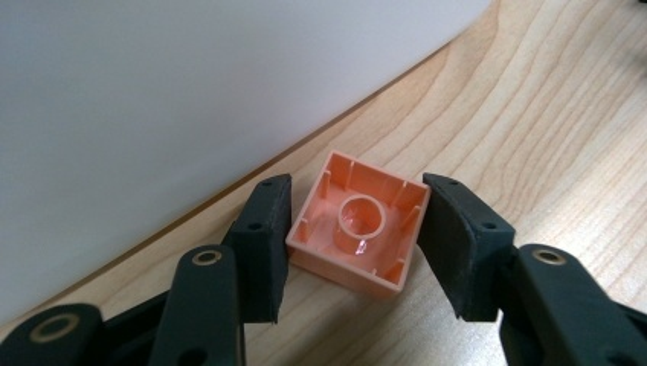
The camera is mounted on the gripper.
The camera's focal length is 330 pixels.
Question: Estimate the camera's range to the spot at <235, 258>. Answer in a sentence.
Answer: I'd say 7.0 cm.

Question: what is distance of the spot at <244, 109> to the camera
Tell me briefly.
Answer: Estimated at 8.0 cm.

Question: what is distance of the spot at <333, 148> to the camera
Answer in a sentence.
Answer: The camera is 12.7 cm from the spot at <333, 148>.

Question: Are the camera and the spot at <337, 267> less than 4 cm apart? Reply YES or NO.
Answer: NO.

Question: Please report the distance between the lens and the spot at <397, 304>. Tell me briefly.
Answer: 10.3 cm or so.

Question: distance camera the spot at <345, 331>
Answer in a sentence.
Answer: That's 9.8 cm.

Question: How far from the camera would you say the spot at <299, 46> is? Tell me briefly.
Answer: Depth: 7.6 cm.

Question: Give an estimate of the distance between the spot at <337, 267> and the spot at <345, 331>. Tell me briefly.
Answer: ~3.2 cm

